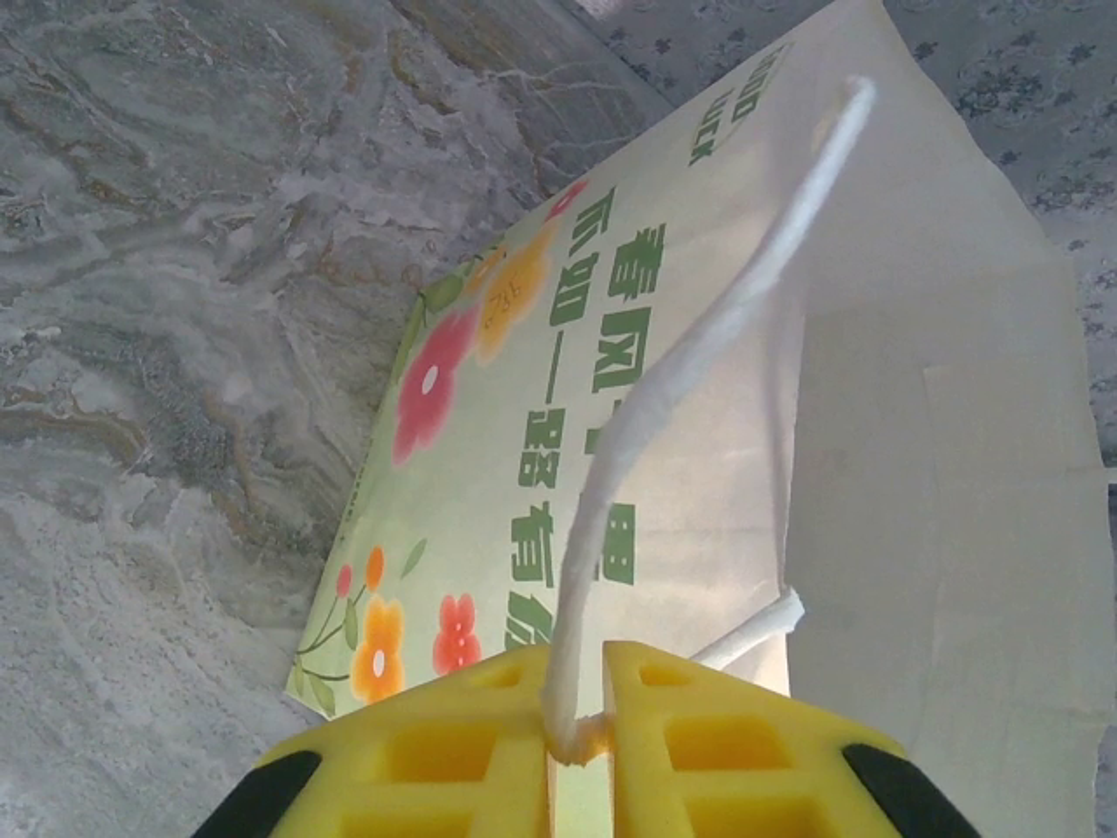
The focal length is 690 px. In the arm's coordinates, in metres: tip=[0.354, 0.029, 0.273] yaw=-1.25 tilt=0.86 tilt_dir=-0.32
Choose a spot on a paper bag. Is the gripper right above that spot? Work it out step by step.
Paper bag: at (948, 566)
Where the gripper would land: (246, 596)
Offset right in the picture ≈ 0.190 m
Offset up in the picture ≈ 0.014 m
Picture right, in the arm's axes = (cos(yaw), sin(yaw)) = (cos(-1.25), sin(-1.25)) = (0.315, -0.949)
Picture up, in the arm's axes = (-sin(yaw), cos(yaw)) = (0.949, 0.315)
Move = offset right × picture right + offset up × picture up = 0.190 × (0.315, -0.949) + 0.014 × (0.949, 0.315) = (0.073, -0.176) m
Goal = tip + move = (0.354, 0.029) + (0.073, -0.176) = (0.427, -0.147) m
Length of the move = √(0.073² + (-0.176)²) = 0.191 m
Lined up (within 0.02 m)? 0.191 ≥ 0.02, so no
